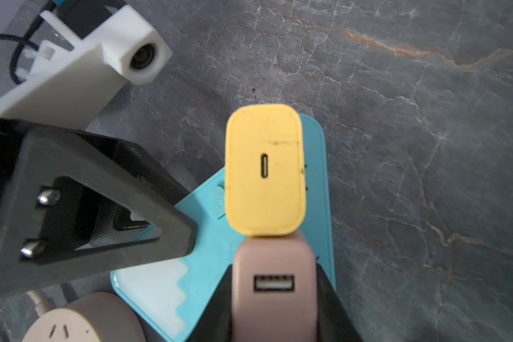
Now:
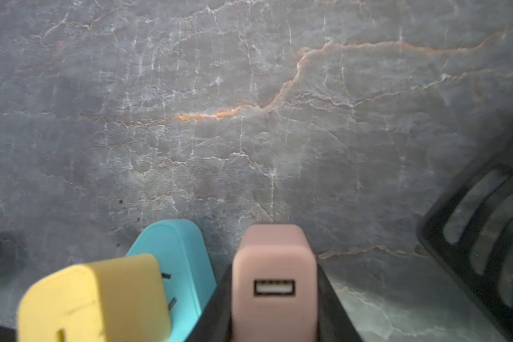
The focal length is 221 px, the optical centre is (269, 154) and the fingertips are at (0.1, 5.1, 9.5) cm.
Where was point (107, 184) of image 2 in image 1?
[243, 67]
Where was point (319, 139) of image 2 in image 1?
out of view
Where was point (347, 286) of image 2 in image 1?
[482, 278]
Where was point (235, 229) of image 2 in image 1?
[373, 170]
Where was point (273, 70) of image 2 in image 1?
[490, 29]
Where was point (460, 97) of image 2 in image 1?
out of view
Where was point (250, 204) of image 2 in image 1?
[400, 154]
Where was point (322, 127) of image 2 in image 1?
out of view
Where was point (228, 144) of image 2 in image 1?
[399, 85]
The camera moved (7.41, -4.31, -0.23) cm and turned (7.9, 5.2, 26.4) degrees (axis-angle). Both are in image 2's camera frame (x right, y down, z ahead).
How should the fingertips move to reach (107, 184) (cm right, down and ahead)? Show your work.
In image 1: (243, 67)
Lens distortion: small
Without the rotation = (243, 67) rotated by (-7.9, -5.2, -26.4) degrees = (196, 123)
Shift in x = 196 − 107 = 89 px
Pixels from centre = 196 − 269 = -73 px
Depth = (focal length × move right − pixels from centre × move ahead) / shift = (221 × 7.41 − (-73) × (-0.23)) / 89 = (1637.61 − 16.79) / 89 = 1620.82 / 89 = 18.2 cm
Right of the camera ≈ -13.4 cm
Down from the camera ≈ 2.3 cm
From the fingertips = (right, down, depth) − fingertips = (-13.4, 2.3, 18.2) − (0.1, 5.1, 9.5) = (-13.5, -2.8, 8.7) cm
Between the fingers? no
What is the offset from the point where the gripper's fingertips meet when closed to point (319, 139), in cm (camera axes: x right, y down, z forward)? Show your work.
In image 1: out of view, so can't triangulate
Estimated depth ≈ 13.4 cm
Right of the camera = (x − centre x) × depth / focal length = (319 − 269) × 13.4 / 221 = 3.0 cm
Down from the camera = (y − centre y) × depth / focal length = (139 − 154) × 13.4 / 221 = -0.9 cm
From the fingertips = (right, down, depth) − fingertips = (3.0, -0.9, 13.4) − (0.1, 5.1, 9.5) = (2.9, -6.0, 3.9) cm
Between the fingers? no
